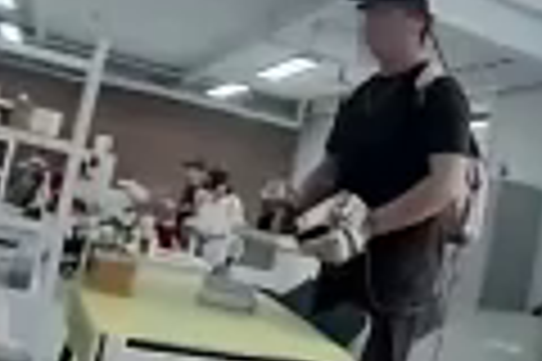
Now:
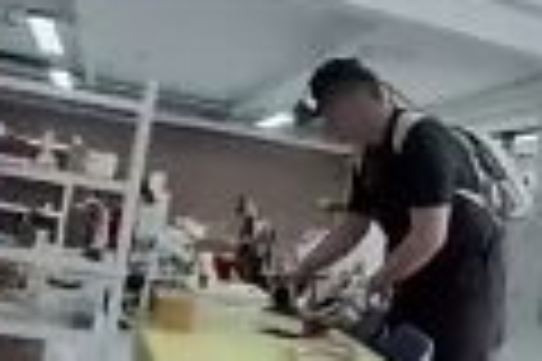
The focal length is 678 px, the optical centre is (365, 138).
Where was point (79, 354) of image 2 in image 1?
[13, 313]
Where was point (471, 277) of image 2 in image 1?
[414, 256]
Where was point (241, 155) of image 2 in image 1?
[189, 122]
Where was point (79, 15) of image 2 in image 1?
out of view
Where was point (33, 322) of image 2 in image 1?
out of view
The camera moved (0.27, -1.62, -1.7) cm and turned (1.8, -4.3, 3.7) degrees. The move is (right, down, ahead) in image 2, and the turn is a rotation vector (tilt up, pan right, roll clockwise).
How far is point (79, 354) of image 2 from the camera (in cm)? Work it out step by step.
Same point in image 1: (13, 313)
Lens distortion: too large to triangulate
Estimated depth ≈ 378.9 cm
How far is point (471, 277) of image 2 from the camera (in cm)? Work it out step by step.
Same point in image 1: (414, 256)
Lens distortion: small
With the camera's turn undone = (414, 256) rotated by (-1.8, 4.3, -3.7) degrees = (474, 274)
Disparity in x = 474 - 471 = 3 px, too small to triangulate
Estimated depth ≈ 205.8 cm
